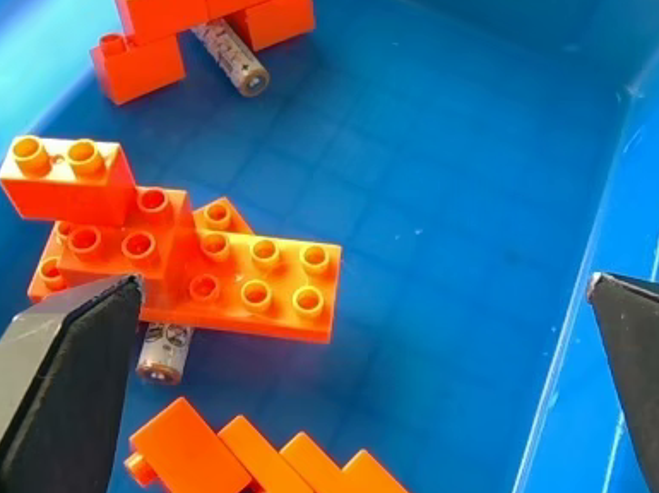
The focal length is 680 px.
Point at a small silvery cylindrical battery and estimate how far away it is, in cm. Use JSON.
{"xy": [166, 343], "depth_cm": 18.9}
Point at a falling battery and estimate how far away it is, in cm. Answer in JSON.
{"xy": [250, 77], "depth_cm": 24.4}
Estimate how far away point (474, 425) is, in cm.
19.7
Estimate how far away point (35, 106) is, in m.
0.23
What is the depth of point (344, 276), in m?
0.22
